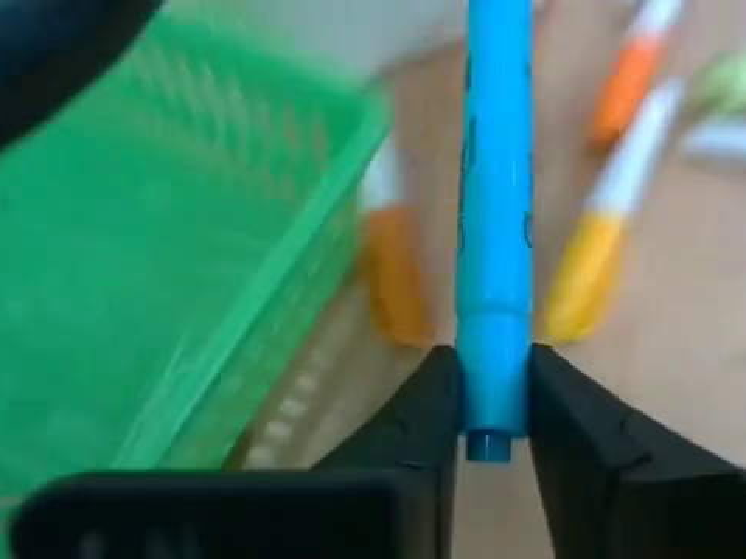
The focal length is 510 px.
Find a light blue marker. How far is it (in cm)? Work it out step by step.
Pixel: (498, 184)
Edge pixels: (459, 230), (531, 230)
Apparent size = 531 − 459 = 72 px
True size ≈ 1.5 cm
Depth = focal length × true size ÷ apparent size = 510 × 1.5 ÷ 72 = 10.6 cm
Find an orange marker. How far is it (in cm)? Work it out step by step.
Pixel: (628, 83)
Edge pixels: (615, 62), (652, 79)
Apparent size = √((652 − 615)² + (79 − 62)²) = 41 px
True size ≈ 1.3 cm
Depth = focal length × true size ÷ apparent size = 510 × 1.3 ÷ 41 = 16.2 cm
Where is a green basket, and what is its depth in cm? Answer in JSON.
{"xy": [153, 230], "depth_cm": 14.5}
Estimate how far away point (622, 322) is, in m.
0.14
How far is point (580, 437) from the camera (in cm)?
7.0
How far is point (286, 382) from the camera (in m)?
0.13
